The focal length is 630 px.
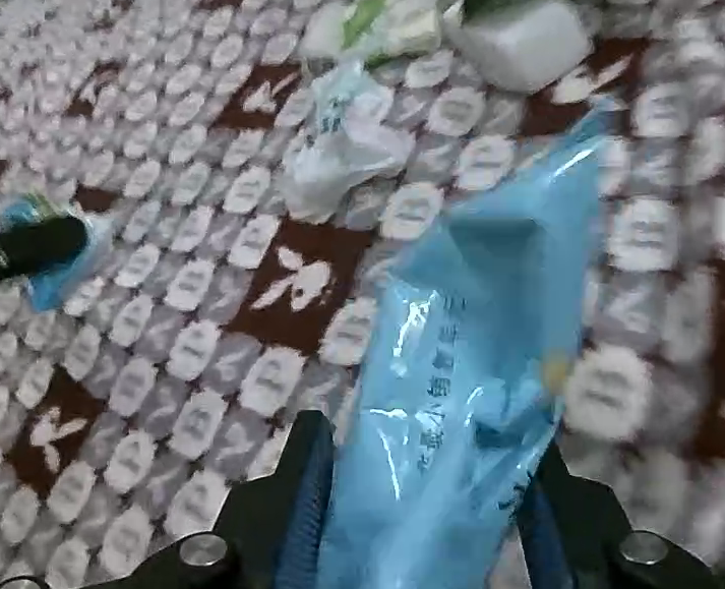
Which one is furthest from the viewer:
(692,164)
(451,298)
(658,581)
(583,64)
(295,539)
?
(583,64)

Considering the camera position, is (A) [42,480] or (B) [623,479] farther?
(A) [42,480]

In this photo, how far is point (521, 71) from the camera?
237 mm

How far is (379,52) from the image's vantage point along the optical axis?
0.300 meters

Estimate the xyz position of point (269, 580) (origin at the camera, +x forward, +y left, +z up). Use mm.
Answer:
(77, 13, -38)

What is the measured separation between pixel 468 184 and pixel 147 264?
170 millimetres

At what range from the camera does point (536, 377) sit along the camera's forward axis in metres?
0.105

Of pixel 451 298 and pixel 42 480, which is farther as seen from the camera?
pixel 42 480

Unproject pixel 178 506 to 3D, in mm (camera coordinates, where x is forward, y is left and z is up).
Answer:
(214, 68, -77)

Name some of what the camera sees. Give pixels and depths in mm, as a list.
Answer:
- green-and-white packet (378, 22): 302 mm
- blue wrapper (455, 393): 108 mm
- crumpled bag (344, 151): 259 mm
- white pack (524, 37): 226 mm

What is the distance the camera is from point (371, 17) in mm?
306

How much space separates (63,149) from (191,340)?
25.9 cm

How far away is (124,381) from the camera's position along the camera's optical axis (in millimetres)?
270

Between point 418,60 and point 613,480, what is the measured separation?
0.744 feet

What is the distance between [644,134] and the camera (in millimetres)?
206

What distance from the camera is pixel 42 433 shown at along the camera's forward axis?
0.895 ft

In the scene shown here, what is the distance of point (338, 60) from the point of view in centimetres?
30.9

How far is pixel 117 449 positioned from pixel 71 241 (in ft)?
0.306
